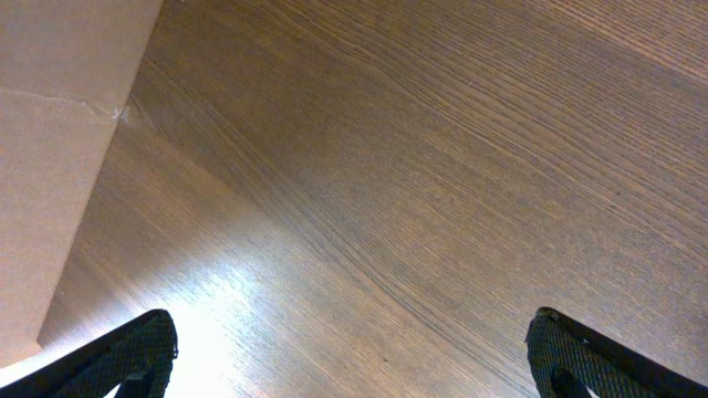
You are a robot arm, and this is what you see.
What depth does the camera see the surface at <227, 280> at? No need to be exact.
The camera is separated from the surface at <227, 280> by 40 centimetres.
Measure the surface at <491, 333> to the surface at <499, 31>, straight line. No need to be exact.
The surface at <491, 333> and the surface at <499, 31> are 25 centimetres apart.
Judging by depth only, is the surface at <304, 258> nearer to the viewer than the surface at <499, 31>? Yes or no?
no
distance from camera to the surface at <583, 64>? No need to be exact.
By my estimate, the surface at <583, 64> is 27 centimetres from the camera.
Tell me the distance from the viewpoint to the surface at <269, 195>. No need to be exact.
From the viewpoint of this photo, the surface at <269, 195> is 37 centimetres away.
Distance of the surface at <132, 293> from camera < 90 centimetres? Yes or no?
yes
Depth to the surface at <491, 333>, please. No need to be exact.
The depth of the surface at <491, 333> is 31 centimetres.
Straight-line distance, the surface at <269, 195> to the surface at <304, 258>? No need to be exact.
The estimated distance from the surface at <304, 258> to the surface at <269, 195> is 7 centimetres.
